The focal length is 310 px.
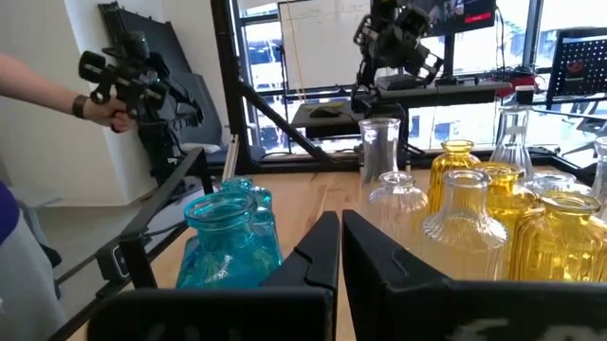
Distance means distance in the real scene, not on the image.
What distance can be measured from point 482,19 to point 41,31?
10.098 ft

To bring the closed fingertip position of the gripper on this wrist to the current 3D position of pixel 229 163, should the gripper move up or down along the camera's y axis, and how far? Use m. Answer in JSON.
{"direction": "up", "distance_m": 0.036}

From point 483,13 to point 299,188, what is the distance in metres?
0.917

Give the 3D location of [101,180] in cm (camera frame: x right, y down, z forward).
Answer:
(-194.4, 9.4, 284.6)

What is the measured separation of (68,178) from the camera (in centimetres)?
286.9

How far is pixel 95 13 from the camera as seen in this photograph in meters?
2.559

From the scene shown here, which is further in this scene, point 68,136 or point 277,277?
point 68,136

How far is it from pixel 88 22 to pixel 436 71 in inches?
117.05

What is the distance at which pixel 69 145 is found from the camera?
8.992 ft

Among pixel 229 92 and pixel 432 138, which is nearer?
pixel 229 92

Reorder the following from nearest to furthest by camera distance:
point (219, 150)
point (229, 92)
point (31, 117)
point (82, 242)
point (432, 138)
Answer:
point (229, 92)
point (432, 138)
point (219, 150)
point (82, 242)
point (31, 117)

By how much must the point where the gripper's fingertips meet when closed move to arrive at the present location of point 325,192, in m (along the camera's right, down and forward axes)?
(0.024, 0.029, 0.541)

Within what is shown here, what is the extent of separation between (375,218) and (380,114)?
0.448m

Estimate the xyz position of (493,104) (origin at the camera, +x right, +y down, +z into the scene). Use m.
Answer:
(0.695, -0.249, 1.156)

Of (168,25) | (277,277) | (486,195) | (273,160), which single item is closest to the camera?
(277,277)

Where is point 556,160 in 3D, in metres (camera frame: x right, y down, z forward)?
(0.545, -0.022, 0.675)

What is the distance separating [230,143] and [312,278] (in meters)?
0.767

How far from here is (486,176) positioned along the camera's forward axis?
214 millimetres

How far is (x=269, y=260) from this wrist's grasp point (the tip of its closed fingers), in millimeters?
103

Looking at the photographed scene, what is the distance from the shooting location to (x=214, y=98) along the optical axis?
10.217 ft

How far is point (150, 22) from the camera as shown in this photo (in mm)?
3029

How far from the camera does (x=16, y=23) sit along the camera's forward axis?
239.4cm

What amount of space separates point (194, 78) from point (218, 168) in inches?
71.92

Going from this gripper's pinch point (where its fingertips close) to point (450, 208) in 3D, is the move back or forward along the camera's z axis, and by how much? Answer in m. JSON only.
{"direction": "forward", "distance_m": 0.110}

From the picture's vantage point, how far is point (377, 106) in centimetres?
70.5

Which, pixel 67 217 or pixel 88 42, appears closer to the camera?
pixel 88 42

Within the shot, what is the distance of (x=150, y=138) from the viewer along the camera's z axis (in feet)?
2.794
